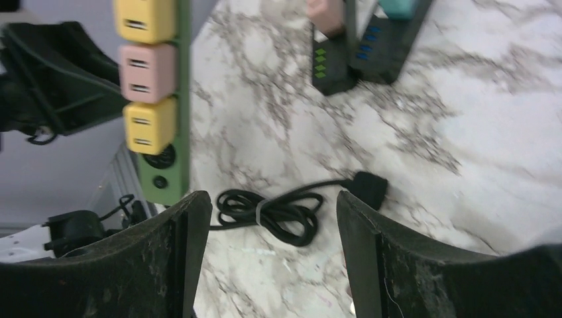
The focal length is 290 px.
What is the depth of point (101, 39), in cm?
55.0
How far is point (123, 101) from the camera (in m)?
0.264
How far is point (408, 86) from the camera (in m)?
0.301
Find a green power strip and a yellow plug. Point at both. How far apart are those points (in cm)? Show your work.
Green power strip: at (162, 170), depth ≈ 29.9 cm
Yellow plug: at (151, 128), depth ≈ 22.6 cm
Difference in the image plane ≈ 4.2 cm
Depth difference = 29.9 - 22.6 = 7.3 cm
Straight-line distance = √(difference in the image plane² + depth difference²) = √(4.2² + 7.3²) = 8.4 cm
